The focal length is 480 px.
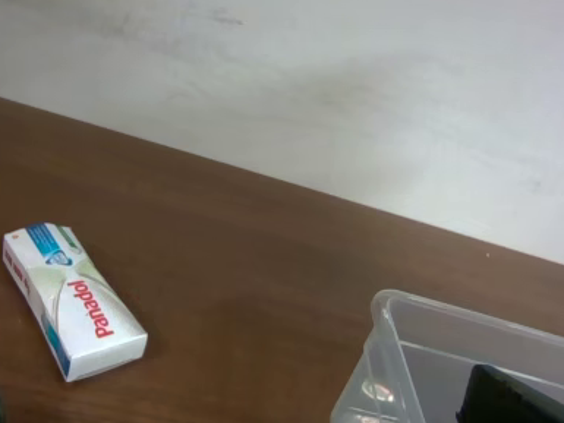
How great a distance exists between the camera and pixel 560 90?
0.60 metres

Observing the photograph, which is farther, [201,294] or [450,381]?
[201,294]

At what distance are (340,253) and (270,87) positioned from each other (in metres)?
0.22

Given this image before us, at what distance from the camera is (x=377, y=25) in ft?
1.82

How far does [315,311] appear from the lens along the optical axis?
1.361 feet

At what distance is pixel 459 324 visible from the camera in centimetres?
29.1

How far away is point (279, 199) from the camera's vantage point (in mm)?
579

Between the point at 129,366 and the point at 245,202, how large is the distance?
280mm

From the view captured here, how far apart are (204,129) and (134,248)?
242mm

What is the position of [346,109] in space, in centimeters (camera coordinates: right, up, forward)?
(7.7, 12.6, 59.8)

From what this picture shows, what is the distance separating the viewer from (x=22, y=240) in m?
0.31

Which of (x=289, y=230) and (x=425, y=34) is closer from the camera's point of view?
(x=289, y=230)

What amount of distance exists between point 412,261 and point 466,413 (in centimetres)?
47.7

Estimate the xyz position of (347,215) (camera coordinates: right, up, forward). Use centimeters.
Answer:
(8.1, -0.6, 60.9)

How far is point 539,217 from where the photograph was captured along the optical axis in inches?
26.87

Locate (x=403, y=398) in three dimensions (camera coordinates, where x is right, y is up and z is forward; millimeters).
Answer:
(54, -84, 215)

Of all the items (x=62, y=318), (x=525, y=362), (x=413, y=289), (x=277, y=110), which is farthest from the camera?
(x=277, y=110)

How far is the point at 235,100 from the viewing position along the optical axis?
58.4 cm

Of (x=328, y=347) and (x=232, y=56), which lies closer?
(x=328, y=347)

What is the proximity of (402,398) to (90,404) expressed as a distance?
171mm

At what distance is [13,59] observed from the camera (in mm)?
544

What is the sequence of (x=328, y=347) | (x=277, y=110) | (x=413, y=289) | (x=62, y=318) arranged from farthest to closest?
(x=277, y=110)
(x=413, y=289)
(x=328, y=347)
(x=62, y=318)

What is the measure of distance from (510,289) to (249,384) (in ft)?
1.31
